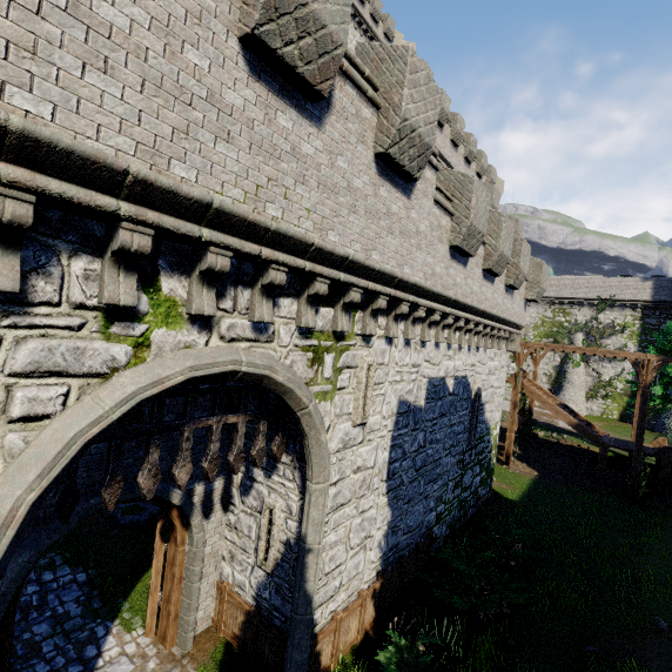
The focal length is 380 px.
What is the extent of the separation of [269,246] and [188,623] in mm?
8160

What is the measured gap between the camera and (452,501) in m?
14.0

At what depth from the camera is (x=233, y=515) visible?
8698 mm

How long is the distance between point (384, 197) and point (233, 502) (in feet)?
24.4

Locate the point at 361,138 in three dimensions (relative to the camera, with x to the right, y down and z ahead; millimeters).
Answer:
(429, -3374, 6372)

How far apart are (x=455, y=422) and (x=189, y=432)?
10133 mm

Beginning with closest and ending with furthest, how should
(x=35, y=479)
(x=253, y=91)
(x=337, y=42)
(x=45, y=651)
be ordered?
(x=35, y=479) < (x=253, y=91) < (x=337, y=42) < (x=45, y=651)

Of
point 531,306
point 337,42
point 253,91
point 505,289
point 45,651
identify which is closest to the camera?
point 253,91

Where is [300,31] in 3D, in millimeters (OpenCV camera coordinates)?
(-434, -3689, 4508)

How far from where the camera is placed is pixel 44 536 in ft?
18.9

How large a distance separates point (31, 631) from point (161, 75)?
11.0 metres

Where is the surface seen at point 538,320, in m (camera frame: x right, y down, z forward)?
(25.85, -2.04, 48.12)

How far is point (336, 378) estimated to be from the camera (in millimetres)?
7396

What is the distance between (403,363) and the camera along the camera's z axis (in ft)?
31.8

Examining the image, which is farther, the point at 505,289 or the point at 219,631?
the point at 505,289

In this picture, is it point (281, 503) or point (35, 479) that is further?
point (281, 503)

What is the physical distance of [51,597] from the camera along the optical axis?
897 centimetres

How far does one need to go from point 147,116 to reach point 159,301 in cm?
192

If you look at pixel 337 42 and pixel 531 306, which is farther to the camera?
pixel 531 306

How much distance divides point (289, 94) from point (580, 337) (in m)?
50.1

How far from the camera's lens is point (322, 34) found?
4.73 metres

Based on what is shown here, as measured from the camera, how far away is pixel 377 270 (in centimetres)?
718

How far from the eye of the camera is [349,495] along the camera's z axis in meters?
8.22
